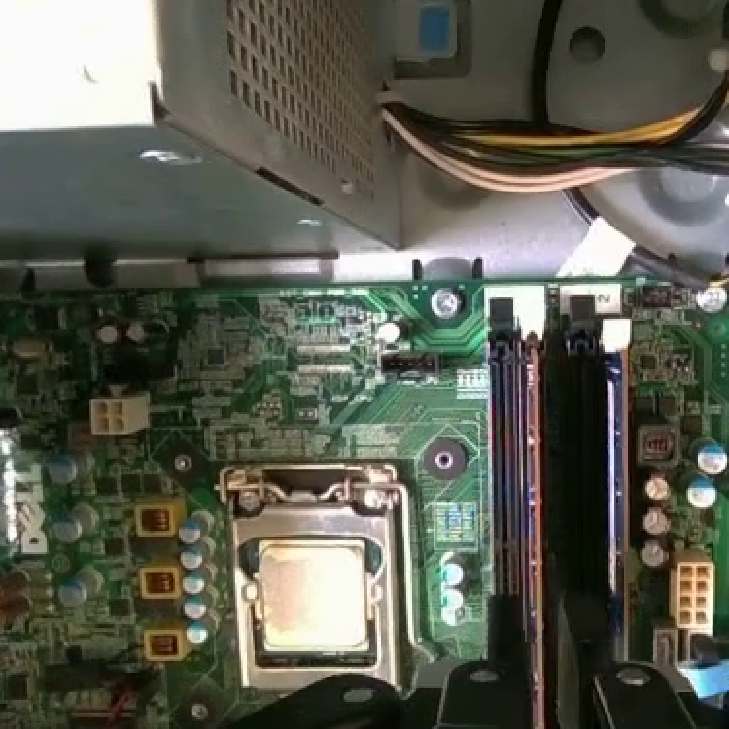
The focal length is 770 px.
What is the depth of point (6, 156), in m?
0.081
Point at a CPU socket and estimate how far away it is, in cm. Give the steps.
Position in the image: (317, 531)
Opposite edges: (234, 578), (401, 578)
Apparent span = 401 - 234 = 167 px
Physical span ~ 4.7 cm
Depth = focal length * physical span / apparent span = 770 * 4.7 / 167 = 21.7 cm
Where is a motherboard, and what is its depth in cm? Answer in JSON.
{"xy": [166, 508], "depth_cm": 21.3}
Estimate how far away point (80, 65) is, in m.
0.069
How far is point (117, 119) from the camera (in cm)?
6.9
